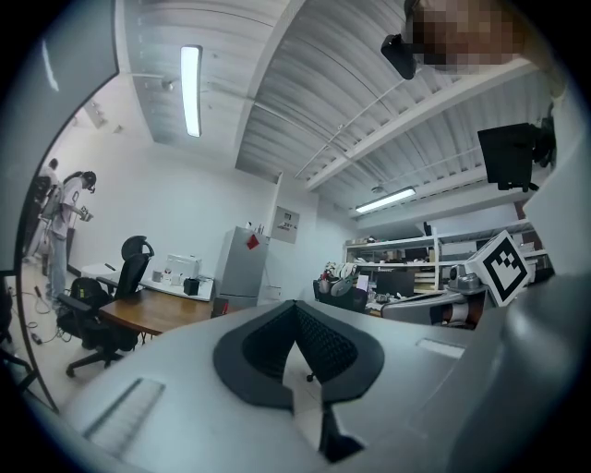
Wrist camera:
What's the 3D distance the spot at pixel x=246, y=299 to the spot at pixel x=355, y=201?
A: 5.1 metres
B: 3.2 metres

B: 3.2 metres

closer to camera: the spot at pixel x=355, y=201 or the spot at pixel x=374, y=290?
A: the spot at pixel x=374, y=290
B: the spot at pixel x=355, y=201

A: the spot at pixel x=374, y=290

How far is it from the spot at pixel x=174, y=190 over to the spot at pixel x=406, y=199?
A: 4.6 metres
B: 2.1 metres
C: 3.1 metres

A: 4.6 metres

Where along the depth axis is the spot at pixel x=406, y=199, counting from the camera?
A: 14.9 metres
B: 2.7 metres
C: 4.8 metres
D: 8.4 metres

B: 2.7 metres

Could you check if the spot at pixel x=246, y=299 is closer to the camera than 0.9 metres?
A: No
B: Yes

A: No

